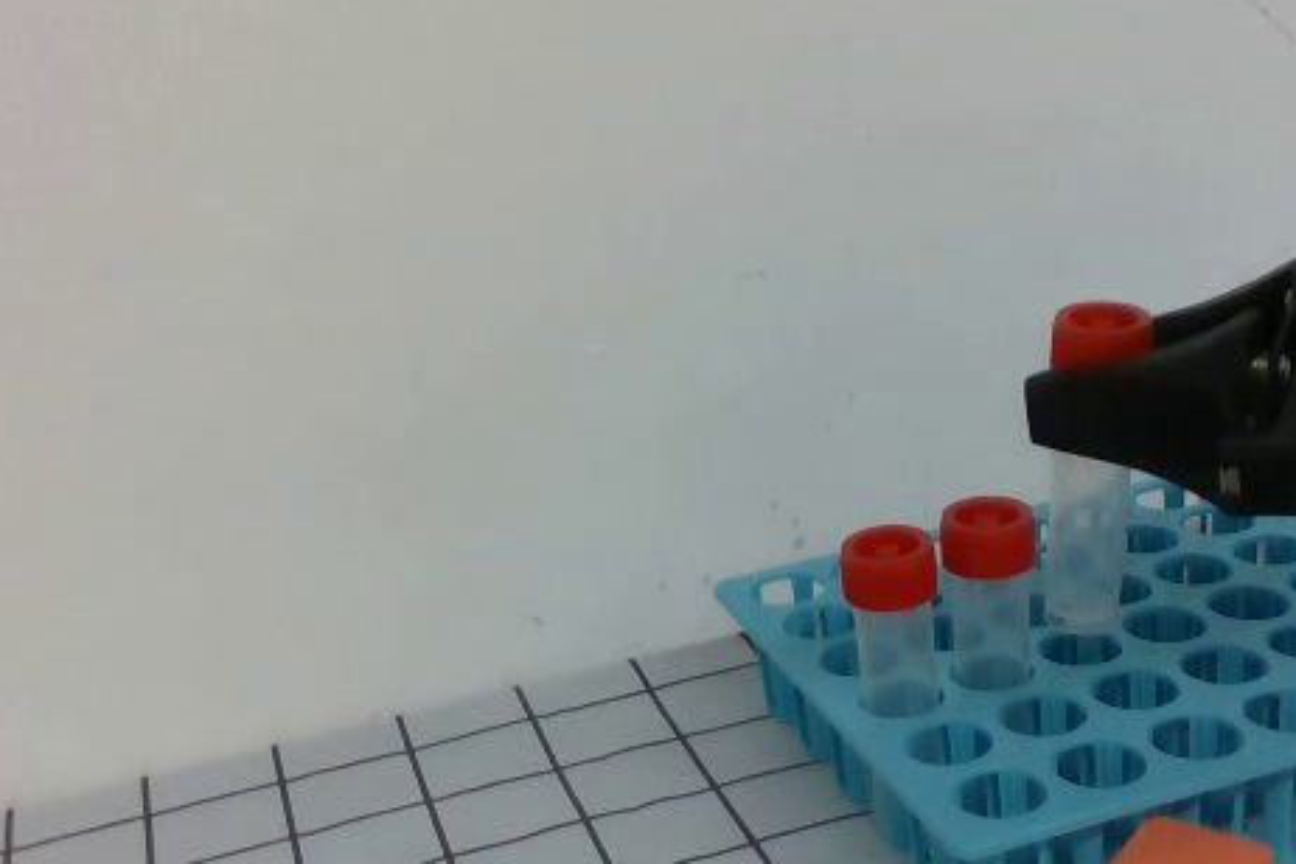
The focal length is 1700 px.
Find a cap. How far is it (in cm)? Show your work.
Pixel: (890, 559)
Endpoints: (842, 568), (935, 568)
Span in pixels = 935 - 842 = 93 px
Actual span ≈ 2.8 cm
Depth = focal length × actual span / span in pixels = 1700 × 2.8 / 93 = 51.2 cm
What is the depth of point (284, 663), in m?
0.656
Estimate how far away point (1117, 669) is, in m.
0.549
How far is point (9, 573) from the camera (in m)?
0.608
